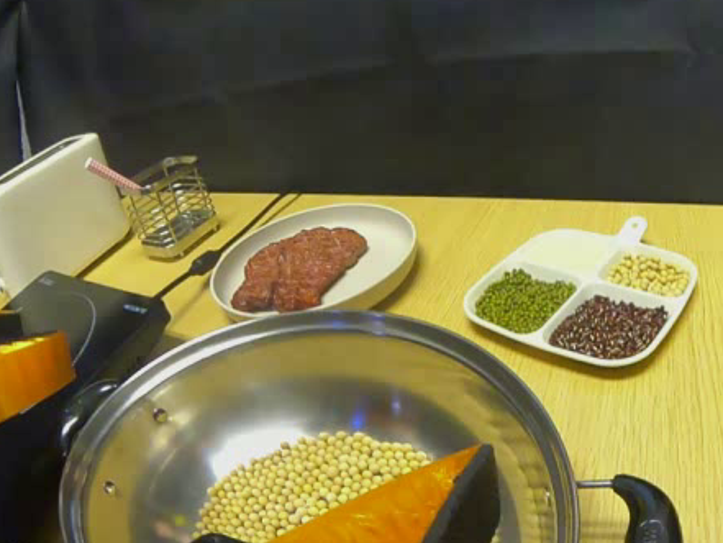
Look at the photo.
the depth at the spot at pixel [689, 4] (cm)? roughly 38.6 cm
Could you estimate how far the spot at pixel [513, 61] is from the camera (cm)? roughly 51.6 cm
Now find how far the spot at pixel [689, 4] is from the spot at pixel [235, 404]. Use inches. roughly 22.2 in
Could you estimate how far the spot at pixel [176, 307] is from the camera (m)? roughly 0.536 m
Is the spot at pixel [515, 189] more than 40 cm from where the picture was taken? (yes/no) yes
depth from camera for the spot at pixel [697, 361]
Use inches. roughly 11.7 in
